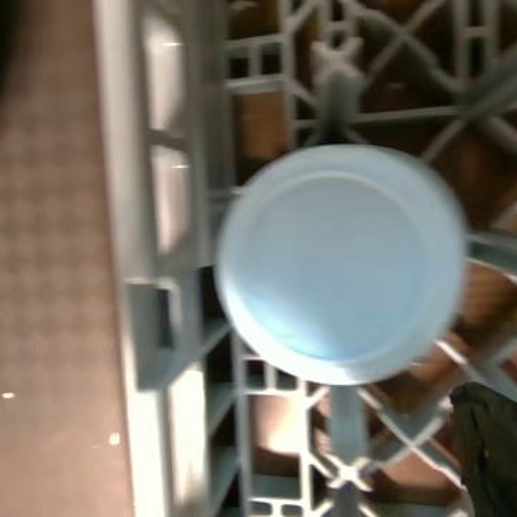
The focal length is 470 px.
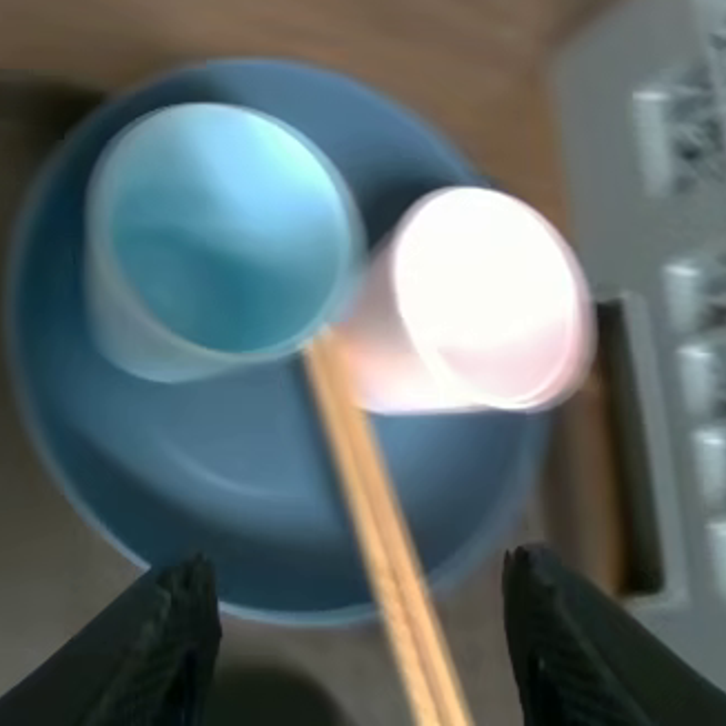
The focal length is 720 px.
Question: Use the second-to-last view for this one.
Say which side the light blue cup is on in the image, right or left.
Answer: right

